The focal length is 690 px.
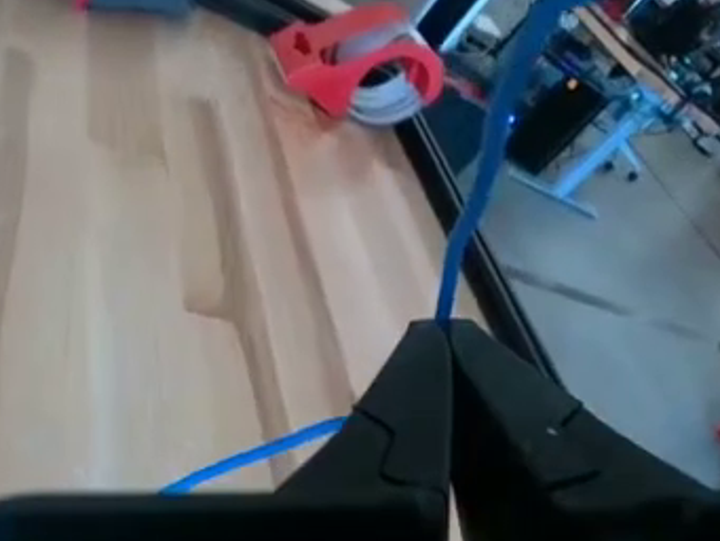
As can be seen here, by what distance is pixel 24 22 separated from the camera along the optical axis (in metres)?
0.380

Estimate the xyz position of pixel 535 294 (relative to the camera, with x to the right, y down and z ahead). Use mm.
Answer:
(646, 86, 2504)

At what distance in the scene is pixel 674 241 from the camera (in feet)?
13.843

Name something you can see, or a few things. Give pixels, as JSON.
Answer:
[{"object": "slack strand", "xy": [254, 461]}, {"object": "blue cord", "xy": [448, 307]}]

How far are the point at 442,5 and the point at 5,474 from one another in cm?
244.6

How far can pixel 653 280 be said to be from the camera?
3456 millimetres

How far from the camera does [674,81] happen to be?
3086mm

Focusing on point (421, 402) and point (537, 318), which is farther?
point (537, 318)

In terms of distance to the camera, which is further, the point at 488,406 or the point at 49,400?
the point at 49,400

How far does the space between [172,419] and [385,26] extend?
0.365 metres

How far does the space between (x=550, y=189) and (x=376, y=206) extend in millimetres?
3085

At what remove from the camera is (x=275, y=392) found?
0.314 metres

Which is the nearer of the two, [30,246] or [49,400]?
[49,400]

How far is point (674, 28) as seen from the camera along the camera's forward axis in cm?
342.0

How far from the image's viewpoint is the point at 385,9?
531 millimetres

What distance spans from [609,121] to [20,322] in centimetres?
347.2

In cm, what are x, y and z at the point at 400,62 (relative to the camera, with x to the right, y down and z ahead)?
(3.4, -17.6, 56.5)

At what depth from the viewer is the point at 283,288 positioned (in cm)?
36.6
